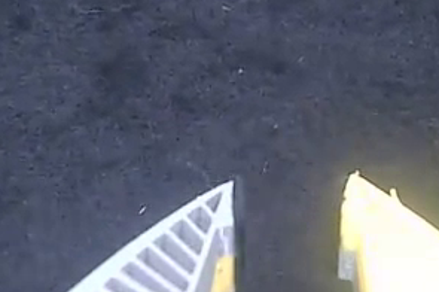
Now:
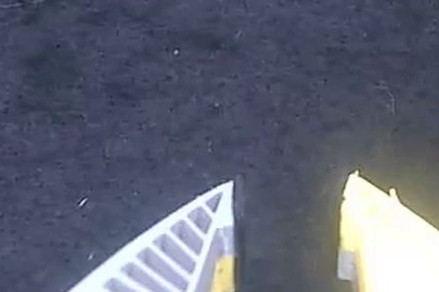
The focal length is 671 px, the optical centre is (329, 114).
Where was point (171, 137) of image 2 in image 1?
[230, 154]
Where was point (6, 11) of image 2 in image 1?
[84, 16]
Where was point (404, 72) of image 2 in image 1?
out of view
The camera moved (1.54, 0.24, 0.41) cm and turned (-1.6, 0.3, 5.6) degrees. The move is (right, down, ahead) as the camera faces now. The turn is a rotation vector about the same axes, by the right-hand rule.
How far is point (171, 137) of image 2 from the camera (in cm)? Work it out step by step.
Same point in image 1: (230, 154)
Lens distortion: small
With the camera's turn undone = (230, 154) rotated by (1.6, -0.3, -5.6) degrees = (230, 145)
Shift in x = 230 − 171 = 59 px
Pixels from centre = 230 − 329 = -99 px
Depth = (focal length × move right − pixels from centre × move ahead) ÷ shift = (671 × 1.54 − (-99) × 0.41) ÷ 59 = (1033.34 − (-40.59)) ÷ 59 = 1073.93 ÷ 59 = 18.2 cm
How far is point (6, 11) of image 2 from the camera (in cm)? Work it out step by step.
Same point in image 1: (84, 16)
Lens distortion: small
With the camera's turn undone = (84, 16) rotated by (1.6, -0.3, -5.6) degrees = (70, 21)
Shift in x = 70 − 6 = 64 px
Pixels from centre = 70 − 329 = -259 px
Depth = (focal length × move right − pixels from centre × move ahead) ÷ shift = (671 × 1.54 − (-259) × 0.41) ÷ 64 = (1033.34 − (-106.19)) ÷ 64 = 1139.53 ÷ 64 = 17.8 cm
